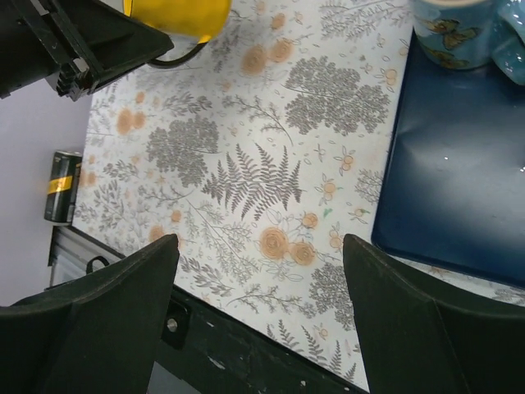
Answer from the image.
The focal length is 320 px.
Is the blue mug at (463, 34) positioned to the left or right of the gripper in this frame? right
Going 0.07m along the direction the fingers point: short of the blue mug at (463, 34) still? yep
